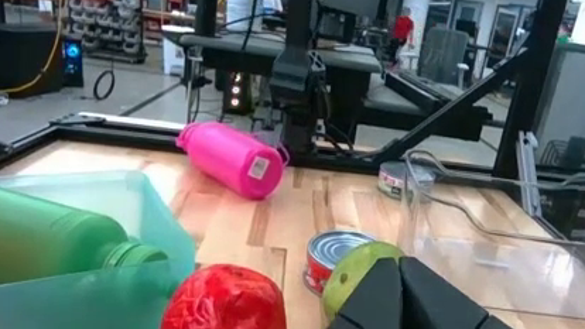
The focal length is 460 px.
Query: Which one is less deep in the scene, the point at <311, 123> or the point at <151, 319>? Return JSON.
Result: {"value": "point at <151, 319>"}
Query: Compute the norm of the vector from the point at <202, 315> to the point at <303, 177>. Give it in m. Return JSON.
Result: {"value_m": 0.446}
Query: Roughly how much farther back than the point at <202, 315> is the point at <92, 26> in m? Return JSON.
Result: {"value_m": 5.113}
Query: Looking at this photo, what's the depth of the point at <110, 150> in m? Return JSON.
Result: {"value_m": 0.733}
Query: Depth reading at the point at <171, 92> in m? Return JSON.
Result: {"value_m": 4.889}
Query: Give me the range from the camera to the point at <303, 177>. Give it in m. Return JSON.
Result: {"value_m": 0.706}
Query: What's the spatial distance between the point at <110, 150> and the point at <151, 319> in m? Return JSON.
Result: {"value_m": 0.460}
